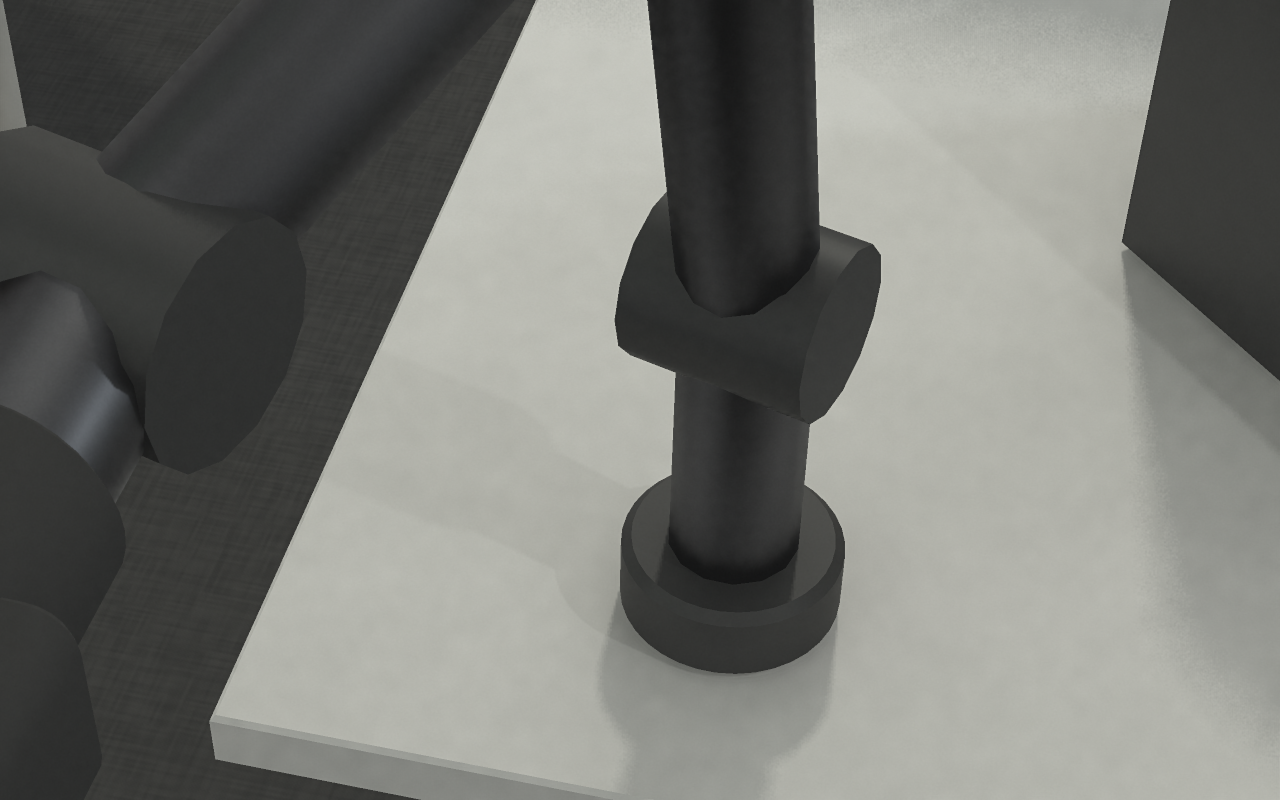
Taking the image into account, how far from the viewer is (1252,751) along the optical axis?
3.029ft

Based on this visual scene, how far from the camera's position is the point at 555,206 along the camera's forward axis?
1152 mm

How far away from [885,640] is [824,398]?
13.8 centimetres

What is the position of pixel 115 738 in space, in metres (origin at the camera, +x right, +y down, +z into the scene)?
(-0.392, 0.253, 1.824)

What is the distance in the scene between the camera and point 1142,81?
123.3cm

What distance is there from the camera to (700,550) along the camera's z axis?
92.6 cm

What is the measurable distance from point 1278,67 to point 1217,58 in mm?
37

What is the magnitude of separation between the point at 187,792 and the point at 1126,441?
0.959 meters

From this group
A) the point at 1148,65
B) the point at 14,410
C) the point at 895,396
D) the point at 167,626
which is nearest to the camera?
the point at 14,410

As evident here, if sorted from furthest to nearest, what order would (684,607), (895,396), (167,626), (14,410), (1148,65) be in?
(167,626) > (1148,65) > (895,396) > (684,607) > (14,410)

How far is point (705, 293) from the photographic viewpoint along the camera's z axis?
831 millimetres

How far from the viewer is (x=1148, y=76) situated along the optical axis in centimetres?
123.6

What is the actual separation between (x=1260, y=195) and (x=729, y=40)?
39.0 cm

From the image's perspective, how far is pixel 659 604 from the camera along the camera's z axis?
0.930 metres

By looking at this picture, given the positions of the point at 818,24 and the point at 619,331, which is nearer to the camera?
the point at 619,331

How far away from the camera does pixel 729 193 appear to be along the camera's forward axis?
0.784 m

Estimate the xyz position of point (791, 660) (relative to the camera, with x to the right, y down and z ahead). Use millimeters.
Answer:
(59, 101, 945)

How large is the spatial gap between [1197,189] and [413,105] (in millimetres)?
546

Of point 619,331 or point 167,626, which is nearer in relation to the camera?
point 619,331

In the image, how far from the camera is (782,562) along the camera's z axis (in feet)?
3.069

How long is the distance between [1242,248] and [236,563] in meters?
1.087

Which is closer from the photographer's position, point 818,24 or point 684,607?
point 684,607

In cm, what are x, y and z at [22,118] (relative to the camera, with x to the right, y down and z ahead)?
(-54.1, -24.6, 213.8)
